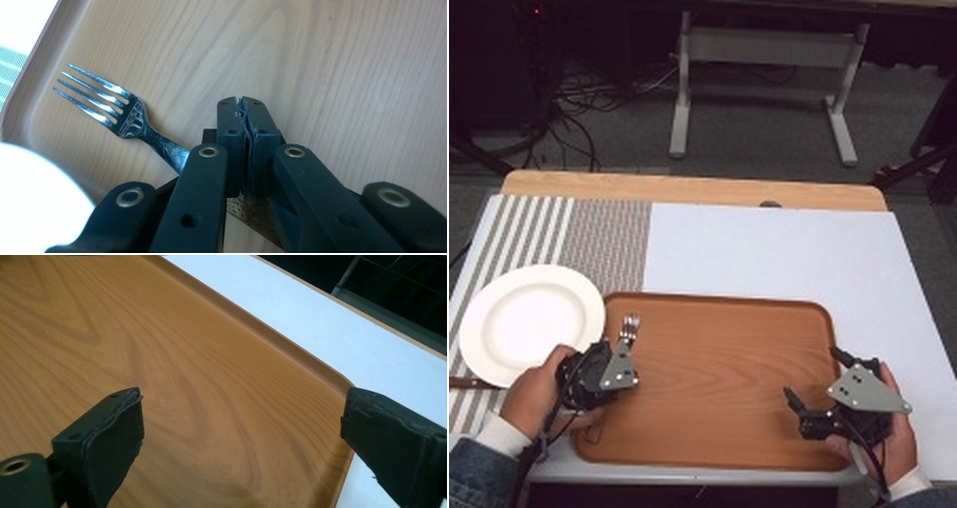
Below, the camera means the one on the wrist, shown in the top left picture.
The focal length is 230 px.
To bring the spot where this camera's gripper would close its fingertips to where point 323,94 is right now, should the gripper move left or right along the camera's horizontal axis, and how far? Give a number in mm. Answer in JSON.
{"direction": "right", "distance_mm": 41}

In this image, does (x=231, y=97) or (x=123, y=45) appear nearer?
(x=231, y=97)

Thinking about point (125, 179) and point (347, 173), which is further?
point (125, 179)

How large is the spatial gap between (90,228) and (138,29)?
0.126m

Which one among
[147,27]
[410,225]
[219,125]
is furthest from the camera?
[147,27]

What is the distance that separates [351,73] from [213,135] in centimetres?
6.9

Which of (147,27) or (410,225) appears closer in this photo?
(410,225)

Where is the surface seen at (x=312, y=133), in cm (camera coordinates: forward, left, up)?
(10.3, -4.0, -0.3)

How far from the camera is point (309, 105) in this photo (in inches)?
4.16

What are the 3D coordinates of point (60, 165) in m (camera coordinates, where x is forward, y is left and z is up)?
(0.135, 0.097, -0.023)

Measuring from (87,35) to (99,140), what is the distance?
0.248 ft

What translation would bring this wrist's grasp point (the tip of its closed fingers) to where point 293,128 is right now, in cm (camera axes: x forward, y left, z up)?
(-0.3, -2.7, -0.5)

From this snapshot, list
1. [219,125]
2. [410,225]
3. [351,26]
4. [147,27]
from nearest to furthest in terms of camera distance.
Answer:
[410,225], [219,125], [351,26], [147,27]

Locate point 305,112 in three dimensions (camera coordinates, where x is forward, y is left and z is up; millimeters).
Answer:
(106, -38, 7)

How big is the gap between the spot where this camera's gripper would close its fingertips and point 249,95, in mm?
15

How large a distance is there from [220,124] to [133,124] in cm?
6.2

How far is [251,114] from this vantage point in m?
0.091

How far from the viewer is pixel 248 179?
0.290ft

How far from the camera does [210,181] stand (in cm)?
6.3

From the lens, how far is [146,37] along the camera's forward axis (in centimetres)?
14.0

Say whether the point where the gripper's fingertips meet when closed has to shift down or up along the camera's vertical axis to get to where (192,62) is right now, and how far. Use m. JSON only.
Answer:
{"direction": "up", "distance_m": 0.031}

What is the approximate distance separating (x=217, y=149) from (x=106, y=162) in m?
0.081

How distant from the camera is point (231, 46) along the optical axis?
0.403 ft

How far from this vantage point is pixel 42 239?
0.117 metres

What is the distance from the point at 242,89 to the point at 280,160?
54 millimetres

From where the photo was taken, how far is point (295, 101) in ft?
0.353

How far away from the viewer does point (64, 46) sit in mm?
156
